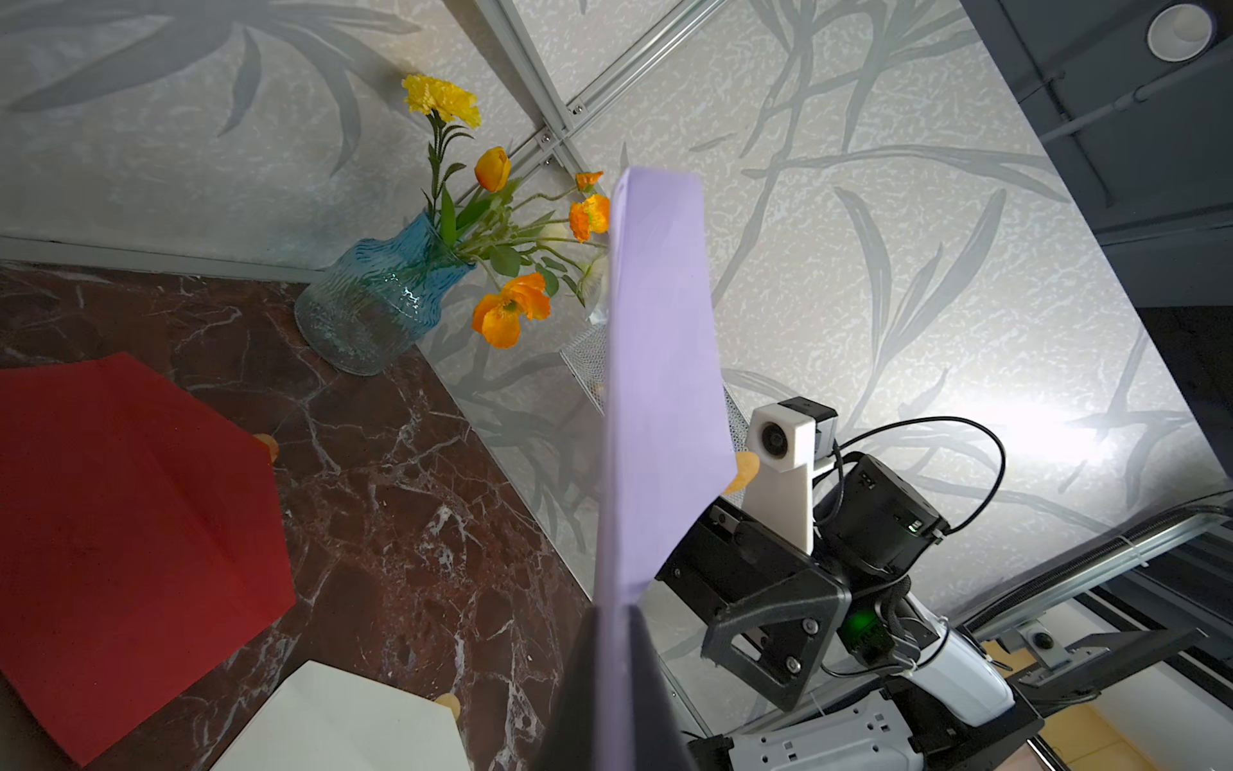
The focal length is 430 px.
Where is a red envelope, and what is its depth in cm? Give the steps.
Pixel: (143, 547)
Edges: (147, 367), (147, 717)
Apparent size = 717 - 367 = 350 px
Physical size ≈ 22.3 cm
Depth = focal length * physical size / apparent size = 430 * 22.3 / 350 = 27.4 cm
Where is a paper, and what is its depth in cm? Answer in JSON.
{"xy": [336, 721], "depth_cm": 32.1}
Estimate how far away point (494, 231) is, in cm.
47.4
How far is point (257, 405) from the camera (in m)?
0.409
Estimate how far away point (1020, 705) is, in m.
0.416
